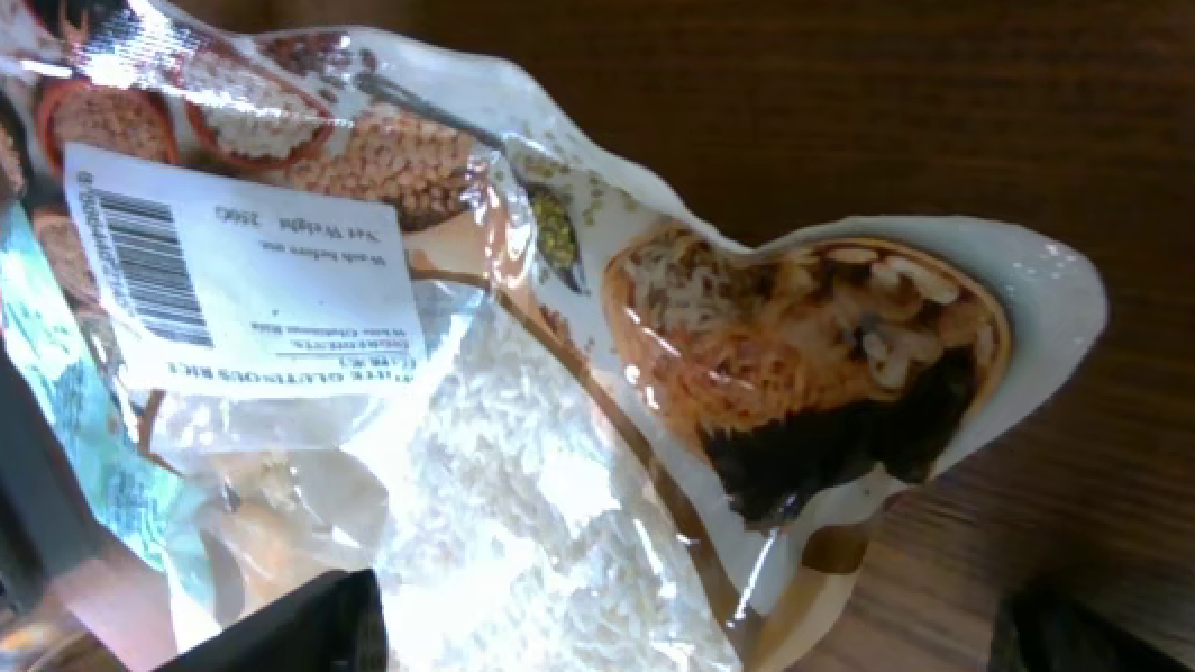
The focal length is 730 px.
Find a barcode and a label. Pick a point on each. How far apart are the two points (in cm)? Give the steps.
Barcode: at (138, 219), depth: about 10.0 cm
Label: at (252, 275), depth: about 10.2 cm
Offset in the image plane: about 1.7 cm
Depth offset = 10.2 - 10.0 = 0.2 cm
Straight-line distance = sqrt(offset in the image plane^2 + depth offset^2) = sqrt(1.7^2 + 0.2^2) = 1.7 cm
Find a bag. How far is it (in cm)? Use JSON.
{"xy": [472, 383], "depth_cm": 11.0}
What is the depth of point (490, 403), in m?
0.109
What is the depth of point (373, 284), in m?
0.102
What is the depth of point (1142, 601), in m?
0.088
